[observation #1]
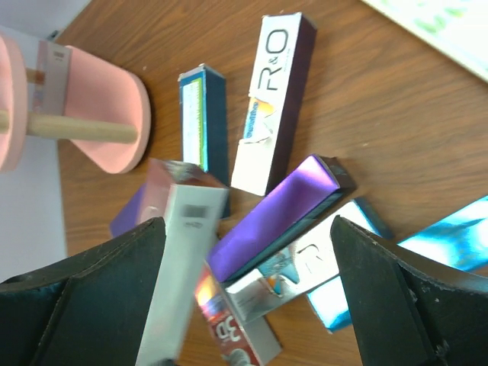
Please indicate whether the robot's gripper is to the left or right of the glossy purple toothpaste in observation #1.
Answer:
left
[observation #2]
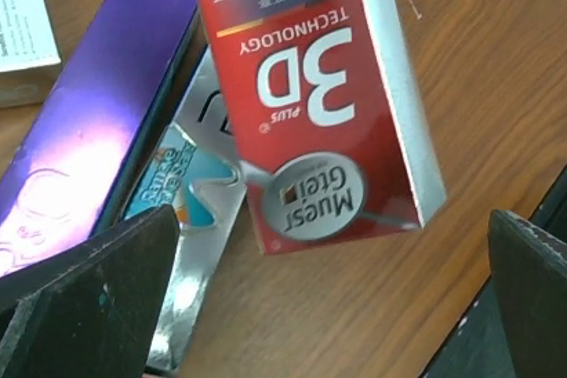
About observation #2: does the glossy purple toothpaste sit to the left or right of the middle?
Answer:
left
